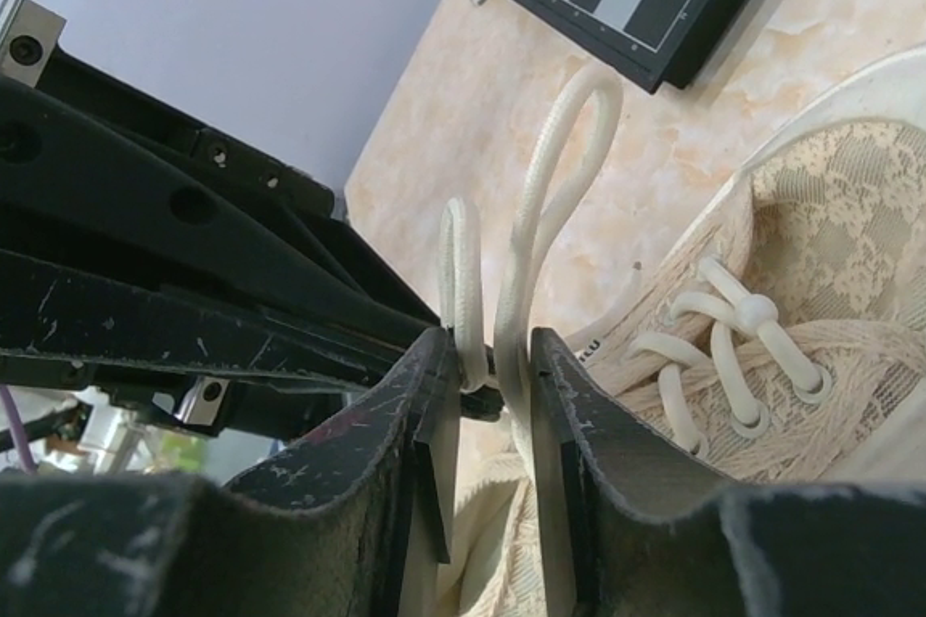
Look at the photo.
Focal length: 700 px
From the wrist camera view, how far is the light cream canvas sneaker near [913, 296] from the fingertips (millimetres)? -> 88
